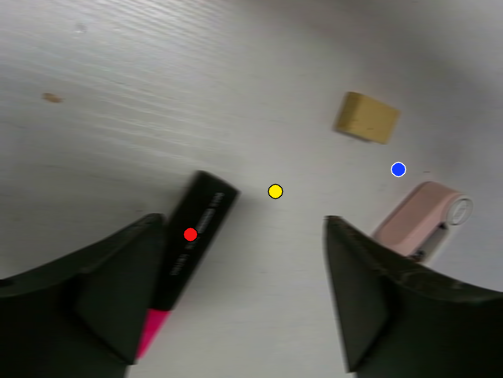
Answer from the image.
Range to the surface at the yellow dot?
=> The surface at the yellow dot sits 20 centimeters from the camera.
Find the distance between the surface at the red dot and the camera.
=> Seen from the camera, the surface at the red dot lies at a depth of 17 centimeters.
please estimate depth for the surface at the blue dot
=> The surface at the blue dot has a depth from the camera of 24 centimeters.
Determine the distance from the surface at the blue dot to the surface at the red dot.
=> The distance of the surface at the blue dot from the surface at the red dot is about 15 centimeters.
